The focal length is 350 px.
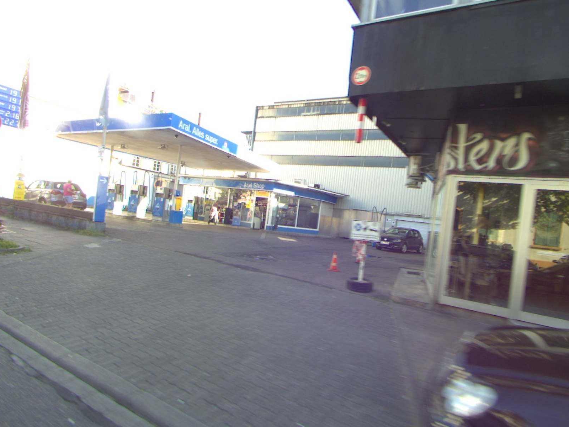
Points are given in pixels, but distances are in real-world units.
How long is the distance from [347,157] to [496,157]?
2313cm

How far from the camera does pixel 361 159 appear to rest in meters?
28.1

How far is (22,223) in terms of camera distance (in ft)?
43.9

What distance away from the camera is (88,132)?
56.8 ft

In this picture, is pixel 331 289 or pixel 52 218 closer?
pixel 331 289

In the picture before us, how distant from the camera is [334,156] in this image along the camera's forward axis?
29226 mm

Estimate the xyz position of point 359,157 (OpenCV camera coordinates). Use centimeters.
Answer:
(597, -428, 2810)

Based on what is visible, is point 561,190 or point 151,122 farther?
point 151,122

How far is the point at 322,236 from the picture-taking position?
27.8m

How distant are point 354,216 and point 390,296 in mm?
21428

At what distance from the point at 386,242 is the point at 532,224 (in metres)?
14.3

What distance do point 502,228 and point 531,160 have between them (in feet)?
19.7

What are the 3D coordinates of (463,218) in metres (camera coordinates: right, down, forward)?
(5.61, 0.15, 10.90)

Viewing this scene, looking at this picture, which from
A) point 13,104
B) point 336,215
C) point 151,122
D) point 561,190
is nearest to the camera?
point 561,190

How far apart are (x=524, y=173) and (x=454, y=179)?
1.01 metres

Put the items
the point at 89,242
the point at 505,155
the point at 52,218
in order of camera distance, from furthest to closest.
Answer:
the point at 52,218 → the point at 89,242 → the point at 505,155

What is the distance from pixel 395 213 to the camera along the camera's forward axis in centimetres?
2632

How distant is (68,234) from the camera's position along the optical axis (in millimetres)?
11710

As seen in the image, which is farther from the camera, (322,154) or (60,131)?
(322,154)

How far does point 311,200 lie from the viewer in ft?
85.8

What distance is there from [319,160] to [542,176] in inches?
981

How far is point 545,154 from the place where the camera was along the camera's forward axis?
18.0ft

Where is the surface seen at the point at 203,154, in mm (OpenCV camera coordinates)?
(-4449, -3105, 19574)
